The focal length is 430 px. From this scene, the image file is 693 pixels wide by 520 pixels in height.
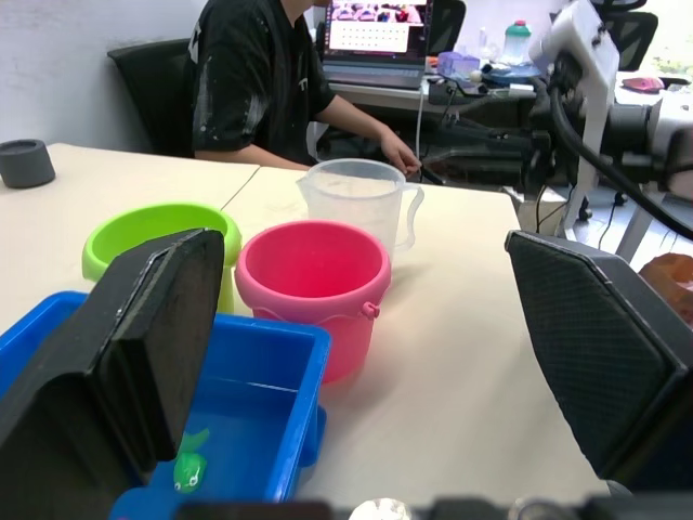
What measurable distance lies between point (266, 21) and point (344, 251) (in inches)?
28.01

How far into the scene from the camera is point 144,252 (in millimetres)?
74

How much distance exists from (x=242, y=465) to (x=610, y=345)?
261 millimetres

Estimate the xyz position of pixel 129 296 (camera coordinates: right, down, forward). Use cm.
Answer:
(-3.2, 0.6, 6.4)

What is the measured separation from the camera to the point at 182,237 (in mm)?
82

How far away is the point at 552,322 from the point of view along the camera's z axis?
8.1 centimetres

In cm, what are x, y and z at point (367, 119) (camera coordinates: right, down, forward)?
(5.8, -35.5, 112.6)

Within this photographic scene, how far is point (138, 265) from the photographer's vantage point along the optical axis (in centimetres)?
7.1

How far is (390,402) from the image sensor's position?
1.098 feet

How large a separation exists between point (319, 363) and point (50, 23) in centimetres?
93.8

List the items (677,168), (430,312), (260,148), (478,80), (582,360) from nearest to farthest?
(582,360)
(677,168)
(430,312)
(260,148)
(478,80)

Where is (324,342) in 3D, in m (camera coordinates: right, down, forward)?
(-0.013, 0.054, 0.266)

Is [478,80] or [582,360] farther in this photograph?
[478,80]

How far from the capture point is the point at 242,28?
0.857 m

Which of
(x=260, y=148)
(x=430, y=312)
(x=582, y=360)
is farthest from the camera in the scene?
(x=260, y=148)

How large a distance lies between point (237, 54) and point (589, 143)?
781mm

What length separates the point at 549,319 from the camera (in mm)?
82

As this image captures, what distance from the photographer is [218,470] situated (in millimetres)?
267

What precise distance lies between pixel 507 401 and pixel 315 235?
208 mm

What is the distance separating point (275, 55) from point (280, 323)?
0.794 meters

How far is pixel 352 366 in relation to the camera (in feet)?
1.127

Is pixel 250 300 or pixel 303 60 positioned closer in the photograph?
pixel 250 300

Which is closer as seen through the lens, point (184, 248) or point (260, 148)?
point (184, 248)
